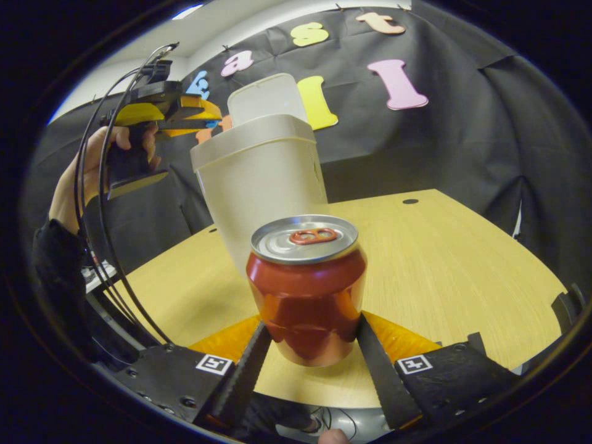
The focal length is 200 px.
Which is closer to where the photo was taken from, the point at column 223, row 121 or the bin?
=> bin
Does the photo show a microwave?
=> no
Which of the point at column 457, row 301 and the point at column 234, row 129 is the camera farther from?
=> point at column 234, row 129
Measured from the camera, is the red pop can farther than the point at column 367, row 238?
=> no
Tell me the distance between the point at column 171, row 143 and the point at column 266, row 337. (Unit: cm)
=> 147.9
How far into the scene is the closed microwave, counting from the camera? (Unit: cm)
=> no closed microwave in this image
